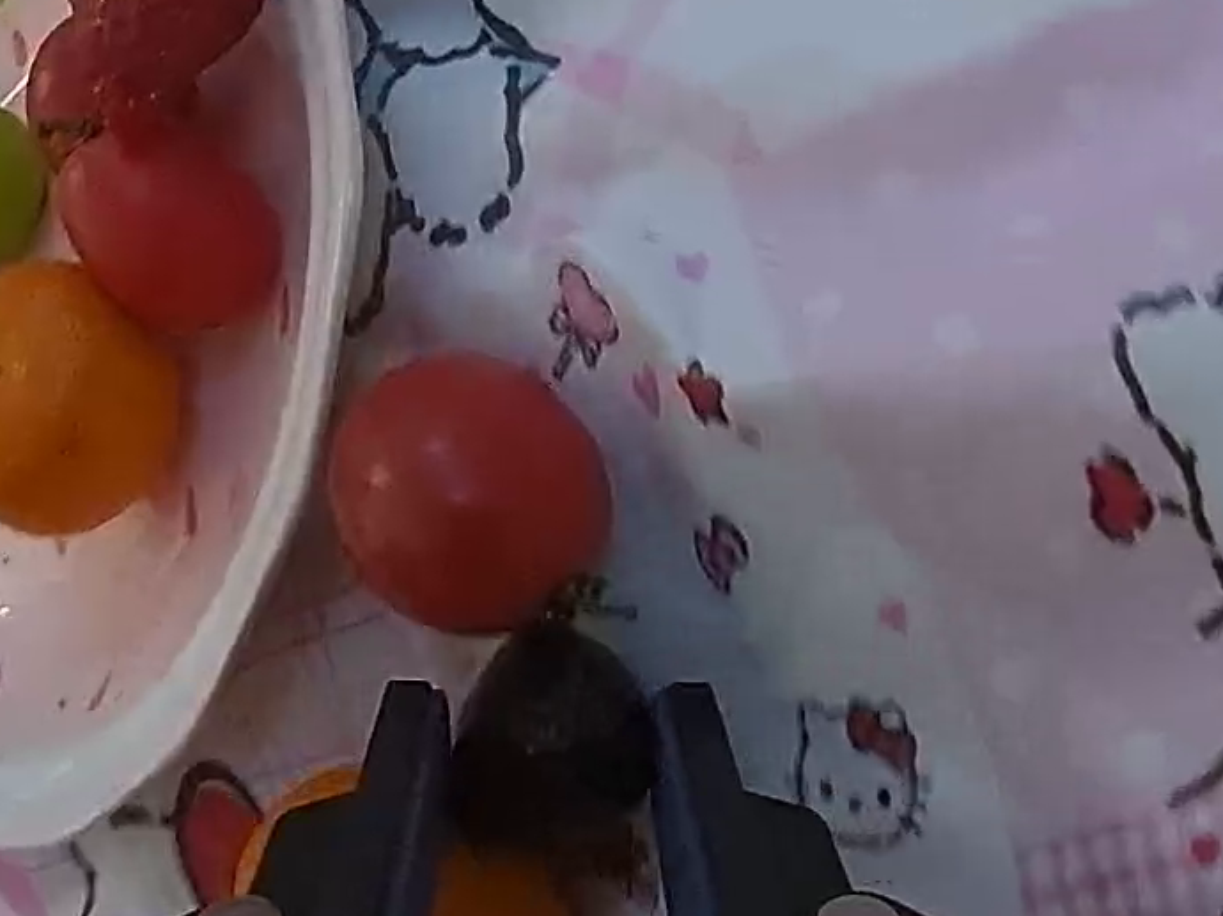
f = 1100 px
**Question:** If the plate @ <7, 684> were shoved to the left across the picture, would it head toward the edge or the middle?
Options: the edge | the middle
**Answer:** the edge

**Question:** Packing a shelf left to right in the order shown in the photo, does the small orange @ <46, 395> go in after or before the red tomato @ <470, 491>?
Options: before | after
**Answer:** before

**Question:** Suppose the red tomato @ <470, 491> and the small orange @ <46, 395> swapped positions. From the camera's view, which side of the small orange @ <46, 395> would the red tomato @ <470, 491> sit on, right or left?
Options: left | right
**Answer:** left

